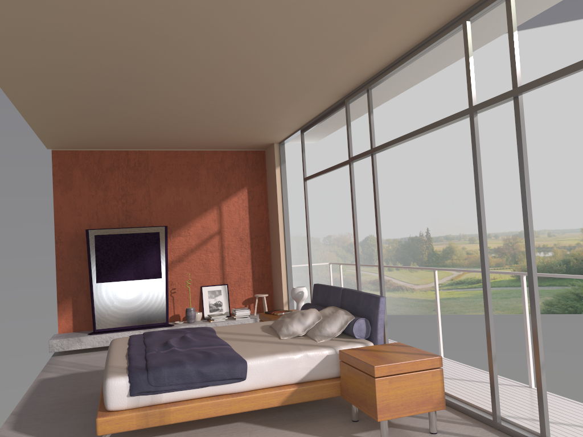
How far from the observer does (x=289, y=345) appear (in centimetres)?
443

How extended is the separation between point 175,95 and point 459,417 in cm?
423

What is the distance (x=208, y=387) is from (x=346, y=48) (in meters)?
3.09

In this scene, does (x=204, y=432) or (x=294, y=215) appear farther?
(x=294, y=215)

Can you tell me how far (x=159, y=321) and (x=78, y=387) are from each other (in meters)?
2.26

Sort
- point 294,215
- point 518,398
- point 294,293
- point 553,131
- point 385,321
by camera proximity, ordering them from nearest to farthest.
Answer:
point 518,398 → point 385,321 → point 294,293 → point 553,131 → point 294,215

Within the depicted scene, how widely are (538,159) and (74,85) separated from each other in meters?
21.7

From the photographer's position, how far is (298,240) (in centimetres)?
2638

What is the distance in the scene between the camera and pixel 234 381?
394cm

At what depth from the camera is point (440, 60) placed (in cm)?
494

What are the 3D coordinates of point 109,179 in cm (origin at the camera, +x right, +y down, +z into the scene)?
(-295, -63, 820)

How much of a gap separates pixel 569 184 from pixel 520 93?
21.3 meters

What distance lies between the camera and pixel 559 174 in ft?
72.2

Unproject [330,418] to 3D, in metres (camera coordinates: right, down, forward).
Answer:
(0.32, 1.66, 4.18)

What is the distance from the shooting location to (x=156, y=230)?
7999mm

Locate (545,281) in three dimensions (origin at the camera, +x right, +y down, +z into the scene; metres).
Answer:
(11.14, 2.78, 22.12)

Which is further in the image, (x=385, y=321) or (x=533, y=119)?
(x=533, y=119)

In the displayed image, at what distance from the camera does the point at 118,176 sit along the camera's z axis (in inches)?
325

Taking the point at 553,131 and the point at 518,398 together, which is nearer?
the point at 518,398

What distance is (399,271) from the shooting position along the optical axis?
24435mm

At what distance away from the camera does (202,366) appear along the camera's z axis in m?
3.87

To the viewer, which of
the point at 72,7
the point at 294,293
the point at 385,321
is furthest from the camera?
the point at 294,293

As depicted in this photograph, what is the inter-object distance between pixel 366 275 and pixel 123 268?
60.6 feet
